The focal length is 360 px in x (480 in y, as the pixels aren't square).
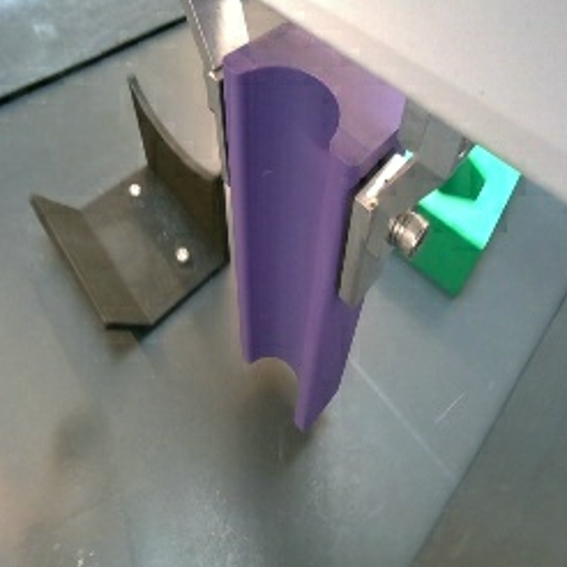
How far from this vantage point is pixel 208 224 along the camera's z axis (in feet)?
0.96

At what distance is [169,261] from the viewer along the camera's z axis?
29.5 cm

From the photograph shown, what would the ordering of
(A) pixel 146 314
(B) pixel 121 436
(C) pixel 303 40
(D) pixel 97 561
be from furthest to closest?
(A) pixel 146 314 → (B) pixel 121 436 → (D) pixel 97 561 → (C) pixel 303 40

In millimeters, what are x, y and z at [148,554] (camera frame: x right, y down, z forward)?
(-79, 120, 207)

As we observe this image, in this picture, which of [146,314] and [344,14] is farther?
[146,314]

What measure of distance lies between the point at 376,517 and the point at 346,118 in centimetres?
18.8

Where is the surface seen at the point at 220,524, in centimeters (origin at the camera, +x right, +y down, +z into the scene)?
(-3.9, 11.0, 21.7)

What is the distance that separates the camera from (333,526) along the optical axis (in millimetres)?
220

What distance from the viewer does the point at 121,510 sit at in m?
0.22

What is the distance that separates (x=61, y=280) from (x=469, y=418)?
0.33 meters

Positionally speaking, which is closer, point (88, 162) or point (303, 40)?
point (303, 40)

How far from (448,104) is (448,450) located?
22.3 cm

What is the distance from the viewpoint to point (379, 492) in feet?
0.76

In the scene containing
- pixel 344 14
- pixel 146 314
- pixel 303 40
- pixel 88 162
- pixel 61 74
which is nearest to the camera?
pixel 344 14

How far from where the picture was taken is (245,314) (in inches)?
8.00

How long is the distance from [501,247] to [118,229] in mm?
343

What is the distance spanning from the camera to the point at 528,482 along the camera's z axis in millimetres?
205

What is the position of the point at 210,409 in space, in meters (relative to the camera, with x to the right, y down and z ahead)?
(-0.051, 0.066, 0.249)

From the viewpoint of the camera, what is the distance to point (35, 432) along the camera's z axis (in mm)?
235

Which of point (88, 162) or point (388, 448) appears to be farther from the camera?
point (88, 162)

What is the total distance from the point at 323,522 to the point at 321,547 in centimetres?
1.1

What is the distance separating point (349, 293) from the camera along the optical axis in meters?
0.13

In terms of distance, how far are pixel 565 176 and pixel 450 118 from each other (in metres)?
0.02
